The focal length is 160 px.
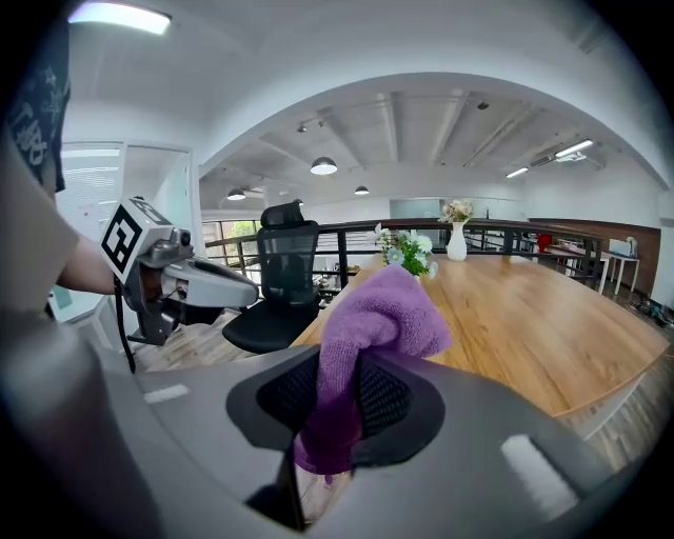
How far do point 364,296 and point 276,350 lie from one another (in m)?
0.796

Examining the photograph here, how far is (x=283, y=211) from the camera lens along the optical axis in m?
1.050

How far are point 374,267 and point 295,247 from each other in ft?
1.918

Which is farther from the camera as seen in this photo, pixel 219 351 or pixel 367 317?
pixel 219 351

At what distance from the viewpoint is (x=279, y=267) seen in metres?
1.106

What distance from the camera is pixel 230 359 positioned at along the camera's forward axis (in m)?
1.092

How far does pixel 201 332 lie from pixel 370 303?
2253 mm

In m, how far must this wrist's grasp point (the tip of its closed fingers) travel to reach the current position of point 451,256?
0.875

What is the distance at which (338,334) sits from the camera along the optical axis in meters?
0.095

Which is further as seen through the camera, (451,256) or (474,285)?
(451,256)

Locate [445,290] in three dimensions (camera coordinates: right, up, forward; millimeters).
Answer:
(321, -69, 429)

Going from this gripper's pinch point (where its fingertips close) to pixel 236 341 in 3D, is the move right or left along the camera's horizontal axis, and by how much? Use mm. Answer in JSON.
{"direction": "left", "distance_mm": 569}

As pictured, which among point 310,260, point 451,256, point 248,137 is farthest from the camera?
point 248,137

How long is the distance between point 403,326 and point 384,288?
0.028 metres

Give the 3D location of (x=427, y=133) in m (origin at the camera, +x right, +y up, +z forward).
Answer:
(2.493, 3.855, 3.421)

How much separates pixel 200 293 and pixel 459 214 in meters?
0.931

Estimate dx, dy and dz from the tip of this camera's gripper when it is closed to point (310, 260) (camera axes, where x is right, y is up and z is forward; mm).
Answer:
(-193, 98, 943)

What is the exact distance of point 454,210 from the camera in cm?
66.0

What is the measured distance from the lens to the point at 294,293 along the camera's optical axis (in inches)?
42.73

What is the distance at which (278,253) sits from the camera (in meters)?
1.104

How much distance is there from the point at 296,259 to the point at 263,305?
0.419 meters

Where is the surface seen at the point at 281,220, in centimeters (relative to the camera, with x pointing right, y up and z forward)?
(-41.2, 33.1, 106.4)

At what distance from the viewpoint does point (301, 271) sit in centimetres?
106.3

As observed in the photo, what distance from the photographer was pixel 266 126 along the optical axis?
1.282m

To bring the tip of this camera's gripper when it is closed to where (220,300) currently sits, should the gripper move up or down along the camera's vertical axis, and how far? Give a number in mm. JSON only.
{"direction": "up", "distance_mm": 24}

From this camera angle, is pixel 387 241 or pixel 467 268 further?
pixel 467 268

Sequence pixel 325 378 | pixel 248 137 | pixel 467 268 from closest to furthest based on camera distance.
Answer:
pixel 325 378 < pixel 467 268 < pixel 248 137
